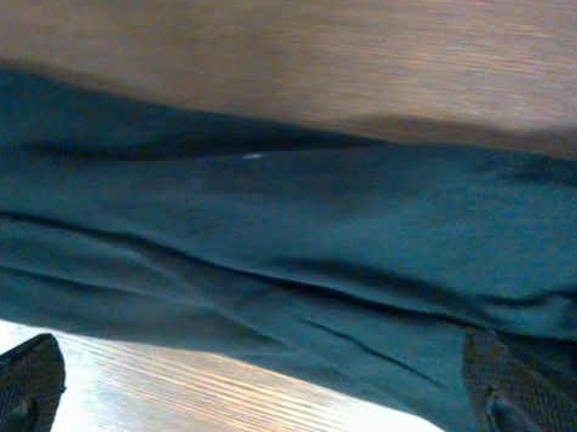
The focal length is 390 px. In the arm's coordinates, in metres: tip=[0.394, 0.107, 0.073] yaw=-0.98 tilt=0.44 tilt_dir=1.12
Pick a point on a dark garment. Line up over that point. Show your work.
Dark garment: pixel (305, 251)
Going straight down, the gripper lands at: (291, 282)
Error right in the picture ≈ 0.006 m
Error up in the picture ≈ 0.014 m
Picture right, in the arm's axes = (cos(yaw), sin(yaw)) = (cos(-0.98), sin(-0.98)) = (0.557, -0.830)
Picture up, in the arm's axes = (-sin(yaw), cos(yaw)) = (0.830, 0.557)
Move = error right * picture right + error up * picture up = 0.006 * (0.557, -0.830) + 0.014 * (0.830, 0.557) = (0.015, 0.003) m
Target = tip + move = (0.394, 0.107) + (0.015, 0.003) = (0.409, 0.110) m
Distance to move = sqrt(0.015^2 + 0.003^2) = 0.015 m
Already lined up (within 0.02 m)? 0.015 < 0.02, so yes
